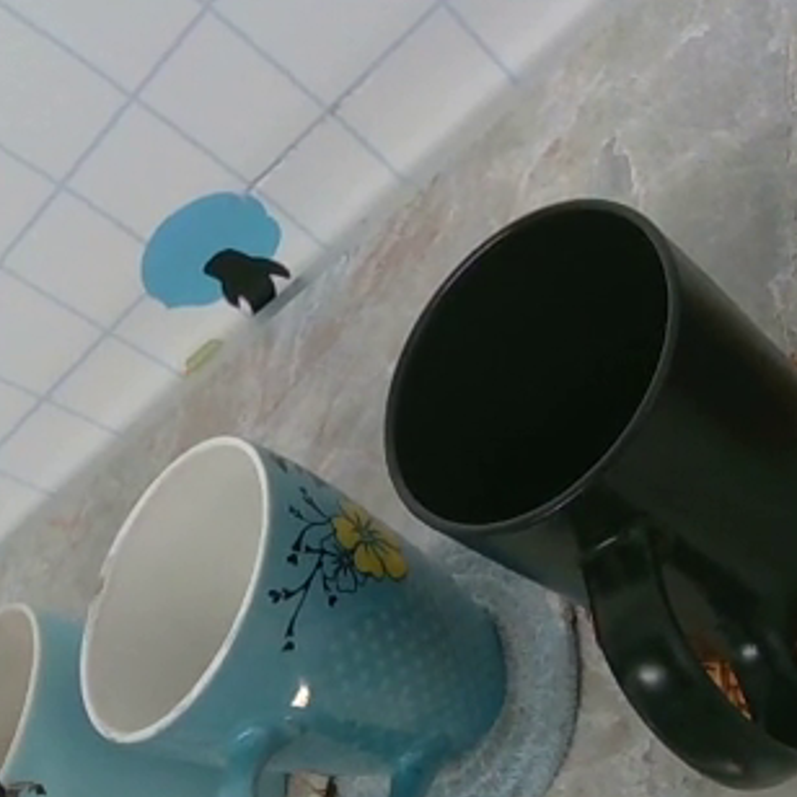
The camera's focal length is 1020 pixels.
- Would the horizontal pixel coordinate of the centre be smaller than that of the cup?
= no
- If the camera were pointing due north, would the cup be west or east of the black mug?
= west
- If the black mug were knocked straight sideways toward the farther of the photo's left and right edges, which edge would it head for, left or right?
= left
